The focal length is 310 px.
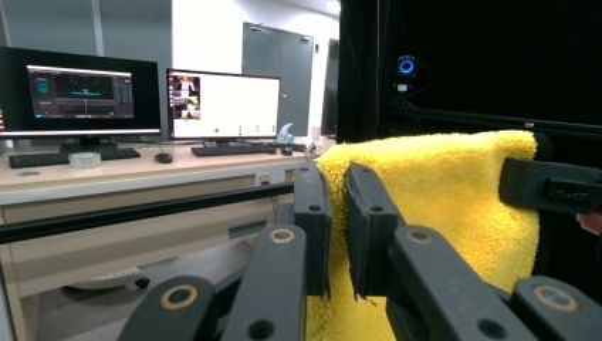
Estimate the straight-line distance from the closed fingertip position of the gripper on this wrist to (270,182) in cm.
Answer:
143.3

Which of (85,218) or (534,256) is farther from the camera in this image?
(85,218)

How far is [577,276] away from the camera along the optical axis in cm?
98.1

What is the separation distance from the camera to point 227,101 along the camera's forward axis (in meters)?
1.67

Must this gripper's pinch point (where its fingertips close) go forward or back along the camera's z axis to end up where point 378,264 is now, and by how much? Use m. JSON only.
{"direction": "back", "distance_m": 0.040}

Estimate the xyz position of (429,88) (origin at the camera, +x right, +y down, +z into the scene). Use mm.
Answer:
(556, -356, 1336)

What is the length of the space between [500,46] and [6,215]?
1.76 meters

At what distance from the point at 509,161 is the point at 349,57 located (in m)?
1.25

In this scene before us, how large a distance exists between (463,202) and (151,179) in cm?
122.2

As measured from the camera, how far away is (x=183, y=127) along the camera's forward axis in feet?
5.18

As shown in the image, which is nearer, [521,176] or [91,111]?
[521,176]

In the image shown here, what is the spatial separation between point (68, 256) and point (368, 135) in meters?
1.30

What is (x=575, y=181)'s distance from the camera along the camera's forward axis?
14.8cm

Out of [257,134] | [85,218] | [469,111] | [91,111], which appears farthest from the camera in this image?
[257,134]

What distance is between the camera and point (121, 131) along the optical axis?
4.784 ft

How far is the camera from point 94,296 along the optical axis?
1.54 meters

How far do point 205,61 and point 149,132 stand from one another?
2.54 meters

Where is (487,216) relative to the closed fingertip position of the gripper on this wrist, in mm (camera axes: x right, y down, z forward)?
(87, 16, 45)

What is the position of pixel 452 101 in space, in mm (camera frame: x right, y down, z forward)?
(619, -284, 1261)

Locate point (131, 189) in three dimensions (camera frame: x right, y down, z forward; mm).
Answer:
(-641, 71, 1155)

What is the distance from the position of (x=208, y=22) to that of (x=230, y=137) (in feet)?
8.59

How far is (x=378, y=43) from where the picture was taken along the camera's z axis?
51.38 inches

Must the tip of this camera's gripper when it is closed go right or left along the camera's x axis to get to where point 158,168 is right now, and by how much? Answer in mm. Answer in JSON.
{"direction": "left", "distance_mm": 592}

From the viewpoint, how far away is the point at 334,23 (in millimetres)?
4964

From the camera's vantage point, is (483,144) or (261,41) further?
(261,41)

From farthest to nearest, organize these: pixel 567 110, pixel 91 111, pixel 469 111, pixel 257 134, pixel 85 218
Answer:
pixel 257 134
pixel 91 111
pixel 469 111
pixel 567 110
pixel 85 218

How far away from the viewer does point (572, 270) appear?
983mm
